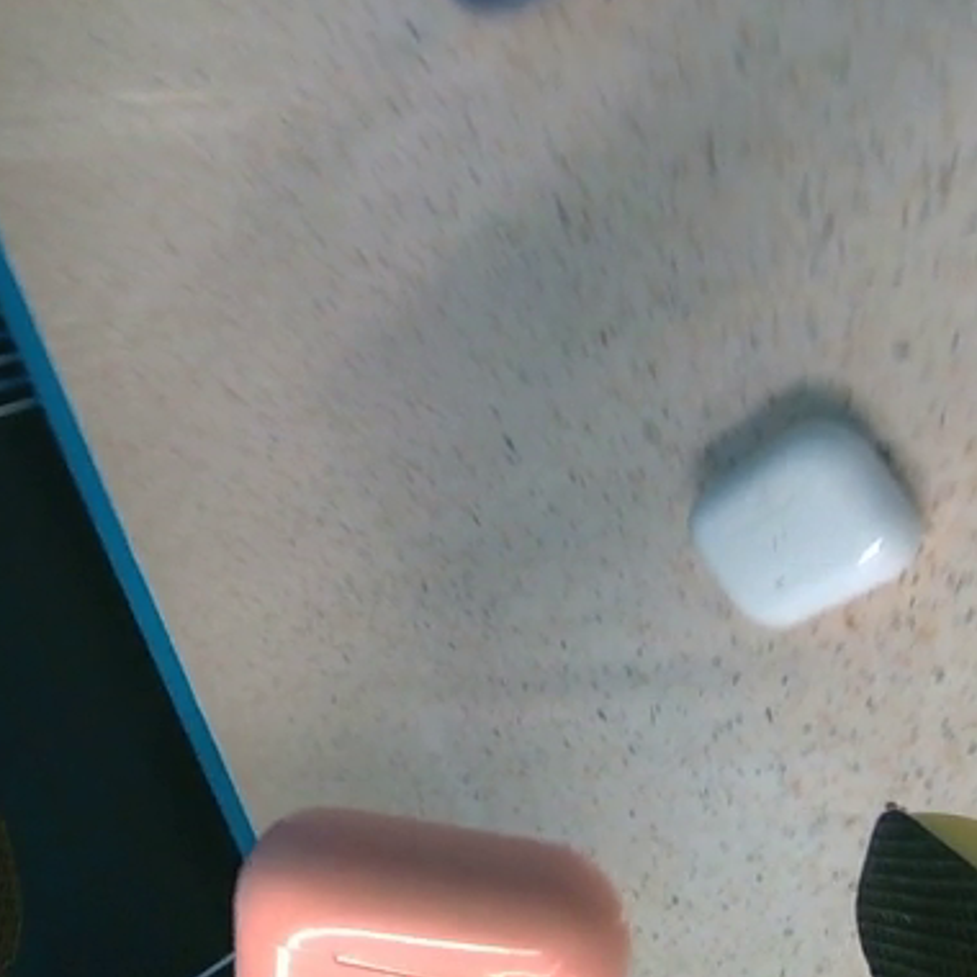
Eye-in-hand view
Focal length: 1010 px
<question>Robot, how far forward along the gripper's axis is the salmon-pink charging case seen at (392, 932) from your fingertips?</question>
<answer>3.2 centimetres forward.</answer>
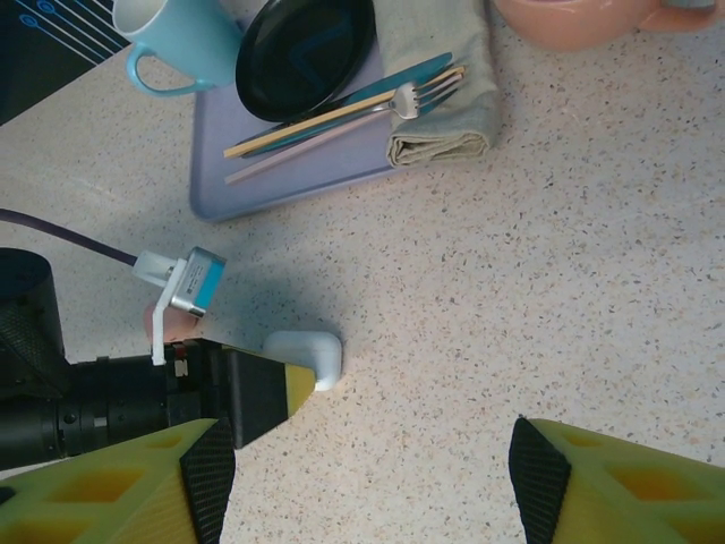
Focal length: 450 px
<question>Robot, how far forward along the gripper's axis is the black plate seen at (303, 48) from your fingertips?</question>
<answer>38.9 centimetres forward.</answer>
